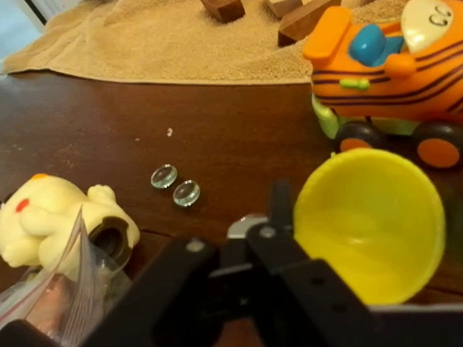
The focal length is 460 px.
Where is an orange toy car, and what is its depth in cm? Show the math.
Pixel: (429, 77)
Edge pixels: (411, 0), (438, 167)
Size in pixels = sqrt((438 - 411)**2 + (167 - 0)**2) = 169 px
True size ~ 8.7 cm
Distance = focal length * true size / size in pixels = 460 * 8.7 / 169 = 23.7 cm
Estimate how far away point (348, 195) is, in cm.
17.1
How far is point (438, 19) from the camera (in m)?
0.231
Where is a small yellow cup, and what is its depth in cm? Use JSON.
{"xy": [367, 209], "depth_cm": 17.0}
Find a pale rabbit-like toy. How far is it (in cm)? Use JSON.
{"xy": [28, 232], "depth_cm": 24.9}
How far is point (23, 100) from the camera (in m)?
0.551
